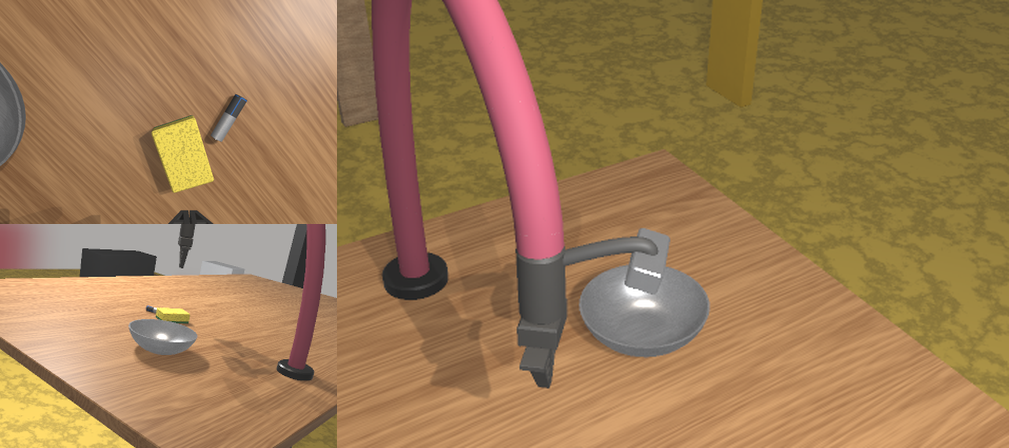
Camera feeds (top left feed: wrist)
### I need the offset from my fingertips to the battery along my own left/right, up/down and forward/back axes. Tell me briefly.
6.2cm to the right, 5.3cm up and 15.1cm forward.

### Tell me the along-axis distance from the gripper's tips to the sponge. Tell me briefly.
13.8cm ahead.

